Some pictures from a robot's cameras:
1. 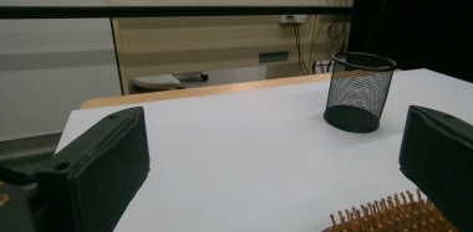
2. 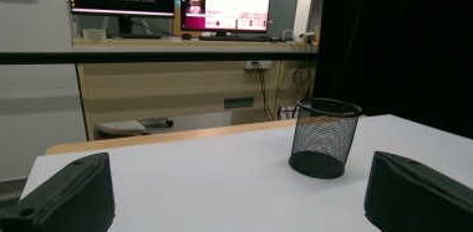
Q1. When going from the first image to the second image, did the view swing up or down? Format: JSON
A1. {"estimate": "up"}

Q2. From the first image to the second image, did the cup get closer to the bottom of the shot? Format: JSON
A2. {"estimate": "yes"}

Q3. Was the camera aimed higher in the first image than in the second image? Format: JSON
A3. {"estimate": "no"}

